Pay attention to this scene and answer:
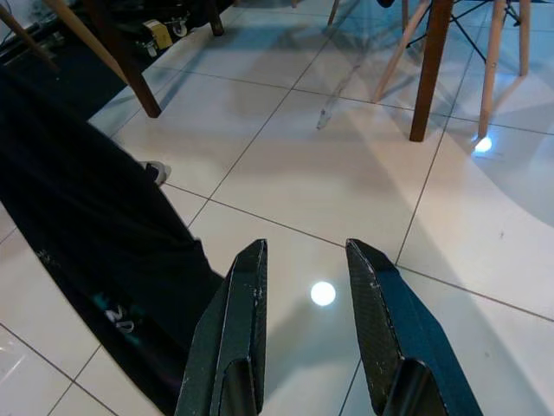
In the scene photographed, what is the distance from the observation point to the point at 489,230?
0.85 m

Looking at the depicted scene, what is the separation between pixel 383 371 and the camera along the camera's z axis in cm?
7.5

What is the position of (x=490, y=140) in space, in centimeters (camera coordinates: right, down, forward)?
(62.0, -18.3, 101.6)

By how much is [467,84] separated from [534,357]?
870 millimetres

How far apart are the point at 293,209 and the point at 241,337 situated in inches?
35.86

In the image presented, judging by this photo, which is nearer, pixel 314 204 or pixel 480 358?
pixel 480 358

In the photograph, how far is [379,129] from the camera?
1.12 meters

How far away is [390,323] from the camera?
74 millimetres

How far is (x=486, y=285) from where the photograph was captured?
0.78 metres

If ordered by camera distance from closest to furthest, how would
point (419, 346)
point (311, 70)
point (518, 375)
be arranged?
point (419, 346), point (518, 375), point (311, 70)

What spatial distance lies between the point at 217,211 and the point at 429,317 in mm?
967

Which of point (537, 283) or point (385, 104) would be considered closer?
point (537, 283)

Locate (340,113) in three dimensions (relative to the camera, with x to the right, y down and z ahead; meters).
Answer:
(0.218, -0.310, 1.199)

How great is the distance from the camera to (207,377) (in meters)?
0.07

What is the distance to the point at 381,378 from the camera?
7.7cm

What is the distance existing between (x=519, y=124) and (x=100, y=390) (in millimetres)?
1315

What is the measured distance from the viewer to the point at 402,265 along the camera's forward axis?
2.744ft

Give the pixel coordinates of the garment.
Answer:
(95, 251)
